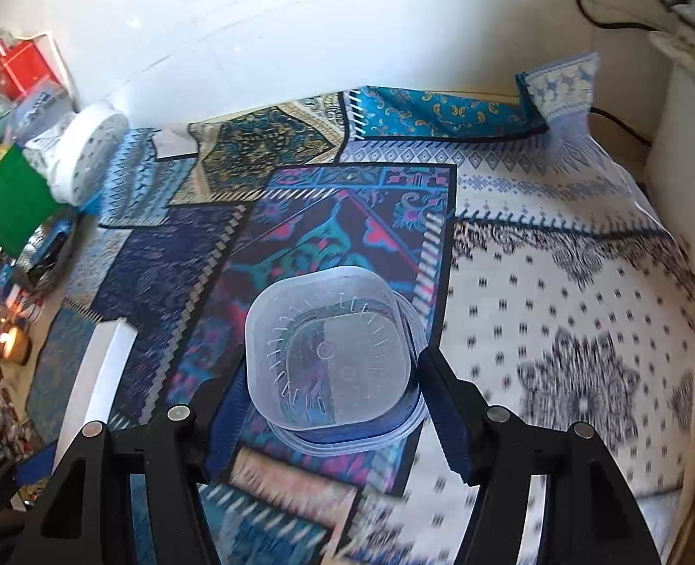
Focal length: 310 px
**The surface at column 259, row 46 from the surface at column 293, row 213, distance? (Unit: cm) Roughly is fine.**
21

**At which pixel can you see the cloth, and how far away, in cm?**
column 546, row 295, 19 centimetres

**Is the white perforated tub more than 20 centimetres from where the picture was taken?**
yes

